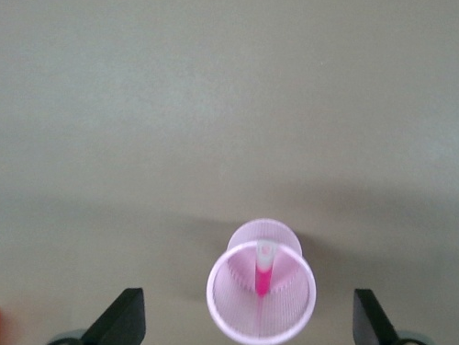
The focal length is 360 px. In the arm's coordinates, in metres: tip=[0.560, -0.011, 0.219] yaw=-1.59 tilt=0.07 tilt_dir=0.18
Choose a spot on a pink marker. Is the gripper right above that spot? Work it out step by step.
Pink marker: at (265, 247)
Spot straight below the gripper: (260, 251)
Offset right in the picture ≈ 0.004 m
Offset up in the picture ≈ 0.002 m
Picture right, in the arm's axes = (cos(yaw), sin(yaw)) = (cos(-1.59), sin(-1.59)) = (-0.019, -1.000)
Picture up, in the arm's axes = (-sin(yaw), cos(yaw)) = (1.000, -0.019)
Move = offset right · picture right + offset up · picture up = 0.004 · (-0.019, -1.000) + 0.002 · (1.000, -0.019) = (0.002, -0.004) m
Target = tip + move = (0.560, -0.011) + (0.002, -0.004) = (0.562, -0.015) m
Distance to move = √(0.002² + (-0.004)²) = 0.004 m
Lined up (within 0.02 m)? 0.004 < 0.02, so yes
